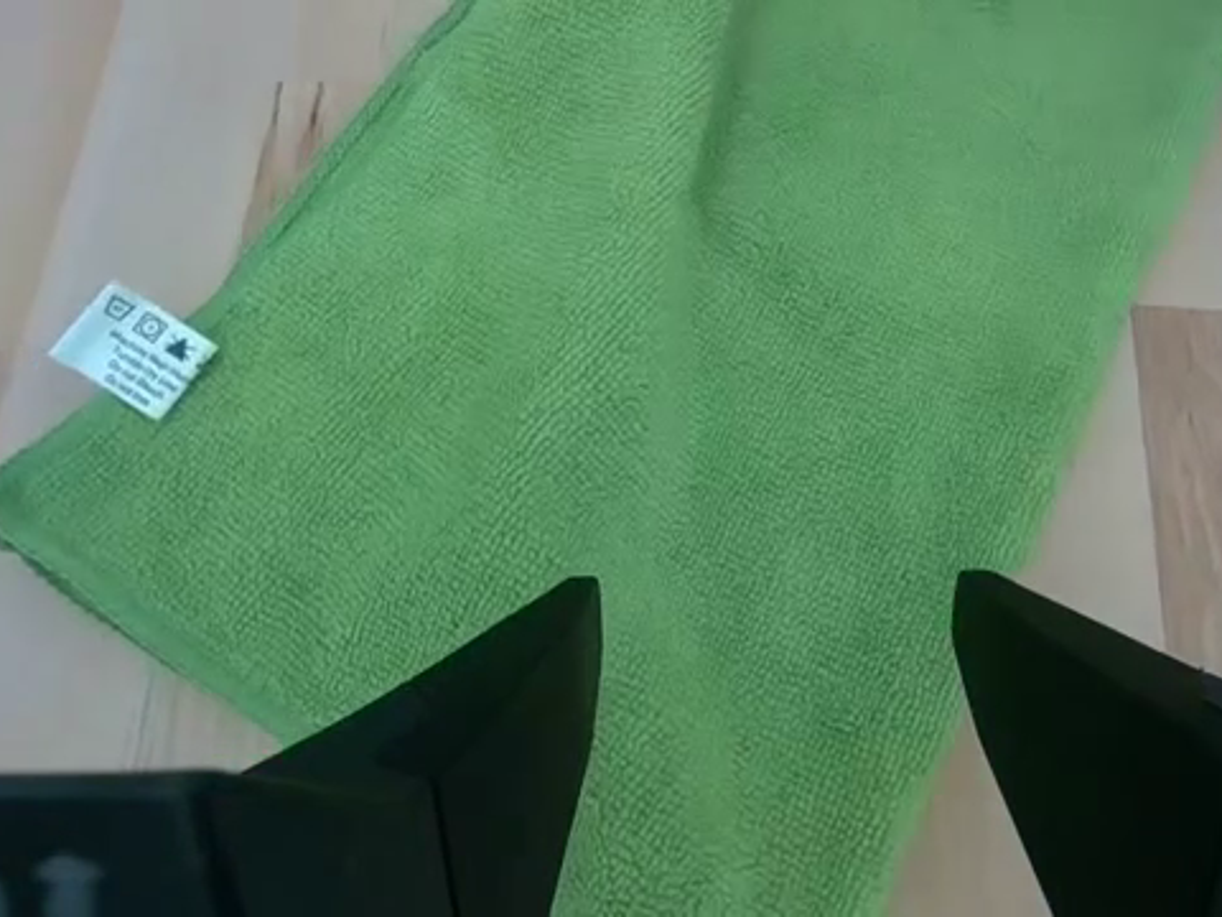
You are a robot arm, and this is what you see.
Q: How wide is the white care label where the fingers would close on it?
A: 0.021m
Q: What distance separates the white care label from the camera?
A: 0.183m
